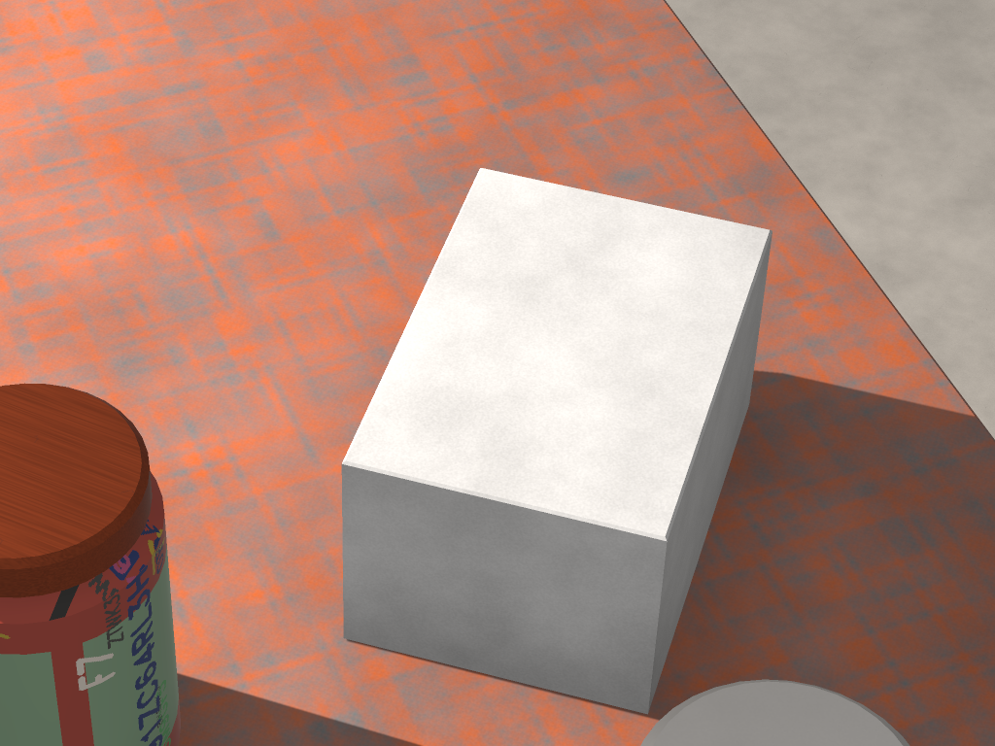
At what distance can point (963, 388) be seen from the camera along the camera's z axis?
188.2 cm

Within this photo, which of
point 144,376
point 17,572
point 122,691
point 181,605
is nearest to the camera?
point 17,572

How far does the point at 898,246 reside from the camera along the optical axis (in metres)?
1.98

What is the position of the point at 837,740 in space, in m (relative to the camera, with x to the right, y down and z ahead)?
(0.095, 0.103, 0.776)

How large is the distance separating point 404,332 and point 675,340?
0.08 metres

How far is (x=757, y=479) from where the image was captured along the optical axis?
2.938 ft

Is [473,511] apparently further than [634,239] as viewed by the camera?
No

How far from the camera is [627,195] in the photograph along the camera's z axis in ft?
3.26

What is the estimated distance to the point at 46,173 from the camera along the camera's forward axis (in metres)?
0.99

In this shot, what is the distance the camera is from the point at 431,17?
3.494 feet

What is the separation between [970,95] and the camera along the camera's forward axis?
83.05 inches

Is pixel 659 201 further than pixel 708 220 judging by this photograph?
Yes

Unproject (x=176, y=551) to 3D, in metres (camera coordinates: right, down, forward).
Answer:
(-0.100, 0.056, 0.866)

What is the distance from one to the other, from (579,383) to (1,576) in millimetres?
190

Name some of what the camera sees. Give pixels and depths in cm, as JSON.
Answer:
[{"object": "box", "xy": [553, 438], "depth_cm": 79.6}]

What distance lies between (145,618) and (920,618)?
252 mm

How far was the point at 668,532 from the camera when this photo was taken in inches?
30.39

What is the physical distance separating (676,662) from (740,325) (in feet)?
0.34
